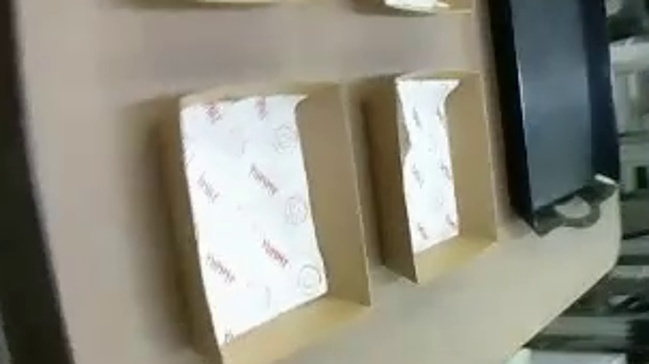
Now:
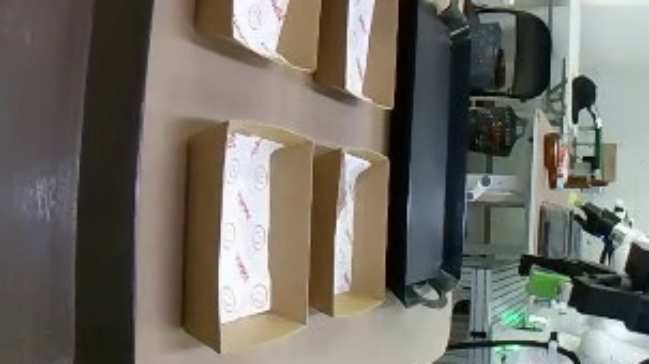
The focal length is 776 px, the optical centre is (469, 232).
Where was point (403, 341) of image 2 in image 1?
[552, 269]
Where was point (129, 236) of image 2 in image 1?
[41, 286]
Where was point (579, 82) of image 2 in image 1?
out of view
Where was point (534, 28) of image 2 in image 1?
out of view
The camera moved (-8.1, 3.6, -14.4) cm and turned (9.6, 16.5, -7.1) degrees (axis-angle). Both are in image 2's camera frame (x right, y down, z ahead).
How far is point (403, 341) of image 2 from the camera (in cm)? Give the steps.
Match in image 1: (552, 269)
Lens distortion: small
Without the rotation = (552, 269) rotated by (-9.6, -16.5, 7.1) degrees = (312, 400)
Shift in x = 312 - 403 = -91 px
Pixels from centre = 312 - 469 = -157 px
Depth = (focal length * move right - pixels from centre * move ahead) / shift = (776 * (-8.1) - (-157) * (-14.4)) / (-91) = (-6285.6 - 2260.8) / (-91) = -8546.4 / (-91) = 93.9 cm
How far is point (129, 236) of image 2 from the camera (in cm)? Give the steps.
Match in image 1: (41, 286)
Lens distortion: too large to triangulate
Depth by eye: about 36.0 cm
